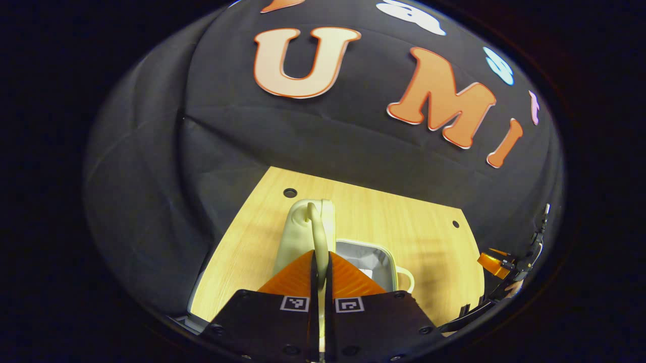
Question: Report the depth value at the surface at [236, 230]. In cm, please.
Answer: 46.2 cm

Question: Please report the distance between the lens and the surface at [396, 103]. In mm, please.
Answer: 380 mm

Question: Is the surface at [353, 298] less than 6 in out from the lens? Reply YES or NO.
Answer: YES

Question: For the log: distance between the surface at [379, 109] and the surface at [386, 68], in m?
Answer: 0.151 m

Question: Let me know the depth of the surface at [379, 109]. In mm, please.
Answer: 413 mm

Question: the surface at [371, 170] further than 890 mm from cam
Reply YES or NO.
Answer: NO

